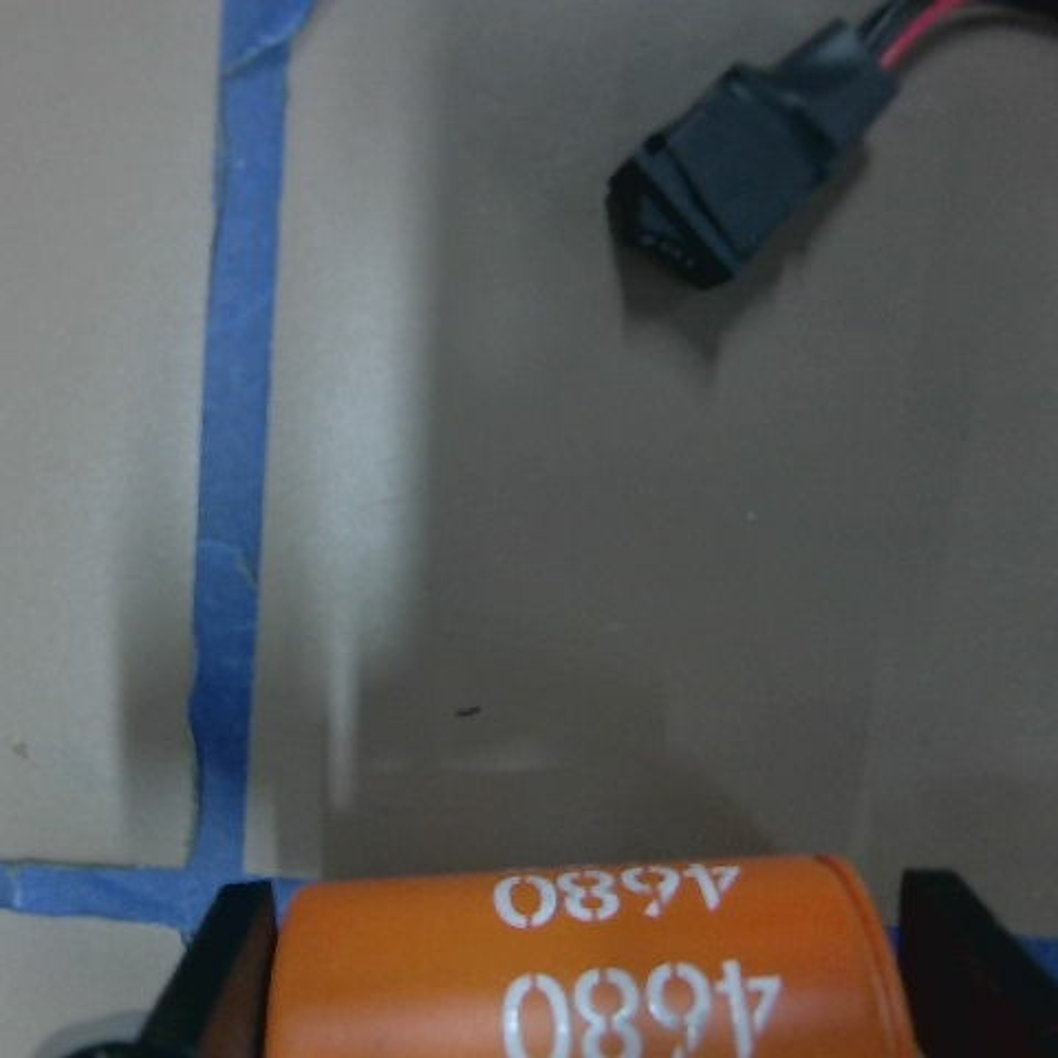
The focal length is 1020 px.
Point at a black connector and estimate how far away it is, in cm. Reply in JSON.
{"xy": [739, 166], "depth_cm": 13.4}
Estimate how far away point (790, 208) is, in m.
0.14
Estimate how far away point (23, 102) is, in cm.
14.6
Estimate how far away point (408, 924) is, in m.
0.13
